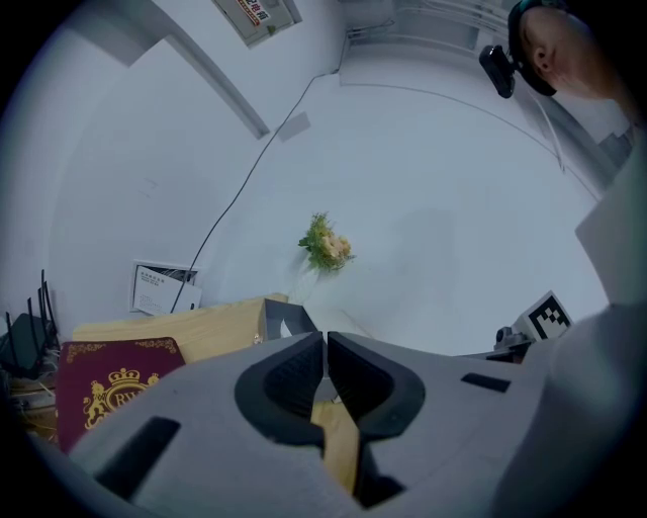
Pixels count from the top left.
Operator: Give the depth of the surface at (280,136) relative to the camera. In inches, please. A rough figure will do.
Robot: 27 inches
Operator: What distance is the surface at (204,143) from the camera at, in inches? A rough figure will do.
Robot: 17 inches
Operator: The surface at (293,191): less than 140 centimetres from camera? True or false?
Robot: True
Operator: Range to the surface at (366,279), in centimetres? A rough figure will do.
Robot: 52 centimetres
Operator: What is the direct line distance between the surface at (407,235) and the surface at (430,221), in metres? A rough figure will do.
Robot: 0.10 metres
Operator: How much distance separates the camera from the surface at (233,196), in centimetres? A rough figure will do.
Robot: 67 centimetres
